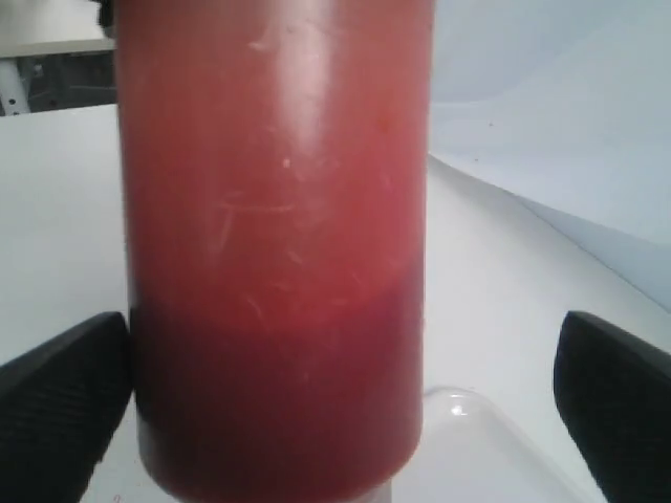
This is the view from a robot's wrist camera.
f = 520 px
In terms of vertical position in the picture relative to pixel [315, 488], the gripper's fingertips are further up.
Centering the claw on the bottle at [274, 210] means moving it 1.2 centimeters left and 4.6 centimeters up.
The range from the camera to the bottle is 8.8 centimeters.
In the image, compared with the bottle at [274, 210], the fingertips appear lower.
